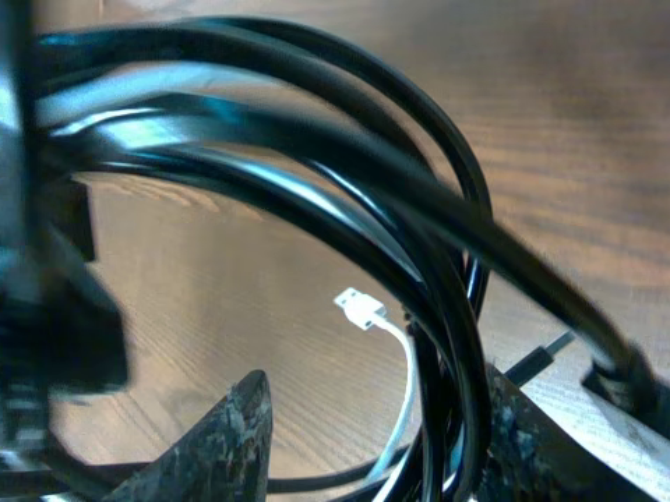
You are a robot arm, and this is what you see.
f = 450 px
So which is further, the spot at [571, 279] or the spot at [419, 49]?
Looks like the spot at [419, 49].
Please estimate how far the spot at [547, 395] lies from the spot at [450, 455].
approx 186 mm
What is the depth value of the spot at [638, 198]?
About 223 mm.
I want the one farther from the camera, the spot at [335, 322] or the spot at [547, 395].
That would be the spot at [335, 322].
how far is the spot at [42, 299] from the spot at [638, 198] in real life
255 mm or so.
